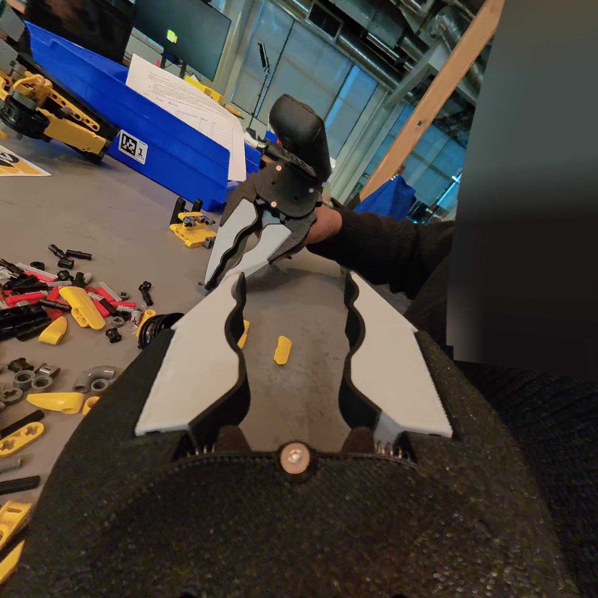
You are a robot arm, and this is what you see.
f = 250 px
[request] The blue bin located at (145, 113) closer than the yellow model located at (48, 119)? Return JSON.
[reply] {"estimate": false}
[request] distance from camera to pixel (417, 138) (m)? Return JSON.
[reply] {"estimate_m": 2.381}
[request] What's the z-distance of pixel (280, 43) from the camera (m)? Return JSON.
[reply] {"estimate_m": 4.895}
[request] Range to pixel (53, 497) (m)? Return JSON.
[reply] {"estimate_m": 0.049}
